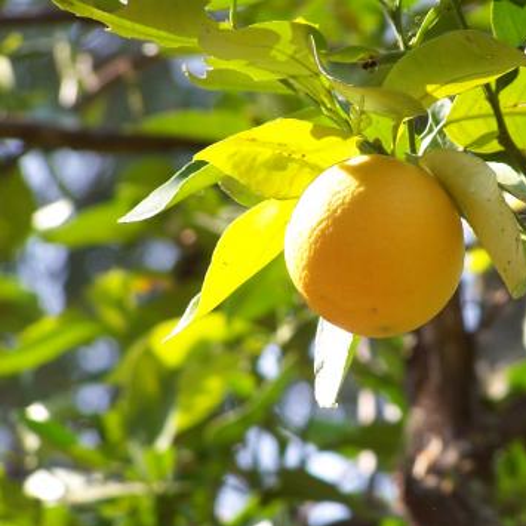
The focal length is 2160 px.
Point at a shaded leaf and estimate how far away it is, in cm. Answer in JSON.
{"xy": [452, 65], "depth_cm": 86.6}
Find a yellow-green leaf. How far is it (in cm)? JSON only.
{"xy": [280, 156], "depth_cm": 90.9}
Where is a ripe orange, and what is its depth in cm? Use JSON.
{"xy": [375, 246], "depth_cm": 86.3}
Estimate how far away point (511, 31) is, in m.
0.94
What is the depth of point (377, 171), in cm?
87.6
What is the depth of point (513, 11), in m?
0.93
